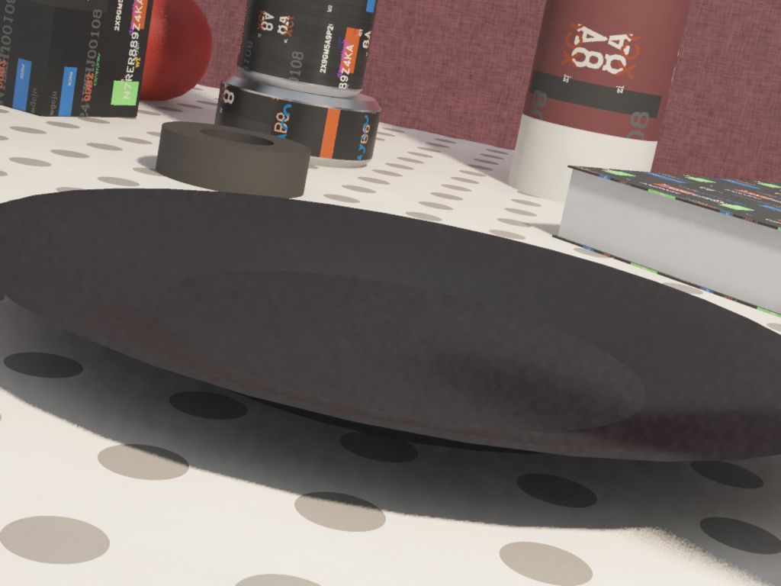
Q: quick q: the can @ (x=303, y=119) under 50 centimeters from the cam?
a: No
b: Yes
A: a: No
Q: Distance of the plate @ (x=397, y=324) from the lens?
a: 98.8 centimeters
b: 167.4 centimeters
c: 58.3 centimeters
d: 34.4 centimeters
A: d: 34.4 centimeters
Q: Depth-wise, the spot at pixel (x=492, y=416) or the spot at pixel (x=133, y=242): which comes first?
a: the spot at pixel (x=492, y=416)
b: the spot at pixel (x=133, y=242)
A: a: the spot at pixel (x=492, y=416)
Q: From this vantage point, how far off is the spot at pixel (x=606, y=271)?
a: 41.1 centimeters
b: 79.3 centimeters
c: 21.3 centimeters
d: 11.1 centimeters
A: a: 41.1 centimeters
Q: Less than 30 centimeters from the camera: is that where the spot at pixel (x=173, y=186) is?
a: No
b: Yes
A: a: No
